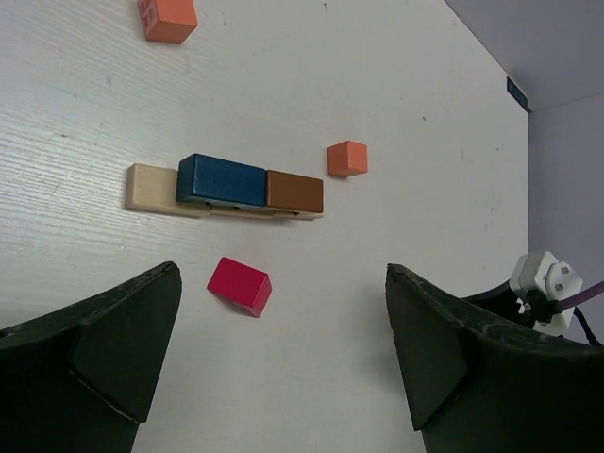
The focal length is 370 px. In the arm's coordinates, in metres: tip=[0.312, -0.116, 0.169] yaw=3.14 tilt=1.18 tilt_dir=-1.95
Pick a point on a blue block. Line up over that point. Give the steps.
Blue block: pixel (210, 179)
Spot straight below the gripper: (145, 276)
Error right in the image ≈ 0.024 m
Error up in the image ≈ 0.066 m
Image right, in the arm's axes = (cos(yaw), sin(yaw)) = (cos(3.14), sin(3.14)) = (-1.000, 0.002)
Image up, in the arm's axes = (-sin(yaw), cos(yaw)) = (-0.002, -1.000)
Move = error right × image right + error up × image up = 0.024 × (-1.000, 0.002) + 0.066 × (-0.002, -1.000) = (-0.024, -0.066) m
New position = tip + move = (0.312, -0.116) + (-0.024, -0.066) = (0.288, -0.182) m
Length of the move = √((-0.024)² + (-0.066)²) = 0.070 m
Lined up before the move (within 0.02 m)? 0.070 ≥ 0.02, so no
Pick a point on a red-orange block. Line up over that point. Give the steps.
Red-orange block: pixel (168, 19)
Spot straight below the gripper: (145, 276)
Error right in the image ≈ -0.008 m, ignoring height (the point only appears right of the landing spot because of the viewpoint)
Error up in the image ≈ 0.180 m
Image right, in the arm's axes = (cos(yaw), sin(yaw)) = (cos(3.14), sin(3.14)) = (-1.000, 0.002)
Image up, in the arm's axes = (-sin(yaw), cos(yaw)) = (-0.002, -1.000)
Move = error right × image right + error up × image up = -0.008 × (-1.000, 0.002) + 0.180 × (-0.002, -1.000) = (0.008, -0.180) m
New position = tip + move = (0.312, -0.116) + (0.008, -0.180) = (0.320, -0.296) m
Length of the move = √(0.008² + (-0.180)²) = 0.180 m
Lined up before the move (within 0.02 m)? 0.180 ≥ 0.02, so no
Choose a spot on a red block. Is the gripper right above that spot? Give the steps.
Red block: pixel (243, 285)
Spot straight below the gripper: (145, 276)
Error right in the image ≈ 0.070 m
Error up in the image ≈ -0.006 m
Image right, in the arm's axes = (cos(yaw), sin(yaw)) = (cos(3.14), sin(3.14)) = (-1.000, 0.002)
Image up, in the arm's axes = (-sin(yaw), cos(yaw)) = (-0.002, -1.000)
Move = error right × image right + error up × image up = 0.070 × (-1.000, 0.002) + (-0.006) × (-0.002, -1.000) = (-0.070, 0.006) m
New position = tip + move = (0.312, -0.116) + (-0.070, 0.006) = (0.242, -0.110) m
Length of the move = √((-0.070)² + 0.006²) = 0.070 m
Lined up (within 0.02 m)? 0.070 ≥ 0.02, so no
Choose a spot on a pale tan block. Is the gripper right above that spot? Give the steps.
Pale tan block: pixel (152, 184)
Spot straight below the gripper: (145, 276)
Error right in the image ≈ -0.005 m
Error up in the image ≈ 0.064 m
Image right, in the arm's axes = (cos(yaw), sin(yaw)) = (cos(3.14), sin(3.14)) = (-1.000, 0.002)
Image up, in the arm's axes = (-sin(yaw), cos(yaw)) = (-0.002, -1.000)
Move = error right × image right + error up × image up = -0.005 × (-1.000, 0.002) + 0.064 × (-0.002, -1.000) = (0.005, -0.064) m
New position = tip + move = (0.312, -0.116) + (0.005, -0.064) = (0.317, -0.180) m
Length of the move = √(0.005² + (-0.064)²) = 0.064 m
Lined up (within 0.02 m)? 0.064 ≥ 0.02, so no
